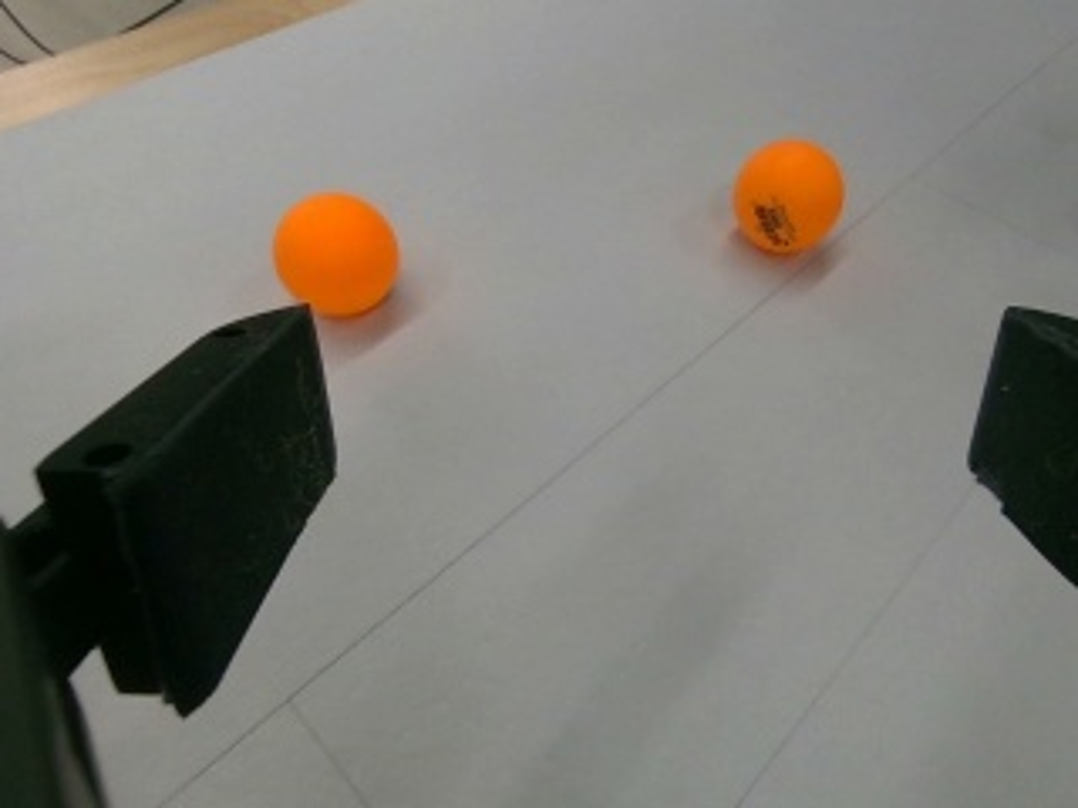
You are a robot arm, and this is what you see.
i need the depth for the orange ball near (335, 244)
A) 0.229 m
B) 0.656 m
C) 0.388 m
A) 0.229 m
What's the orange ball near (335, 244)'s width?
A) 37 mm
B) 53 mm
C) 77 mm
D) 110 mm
A) 37 mm
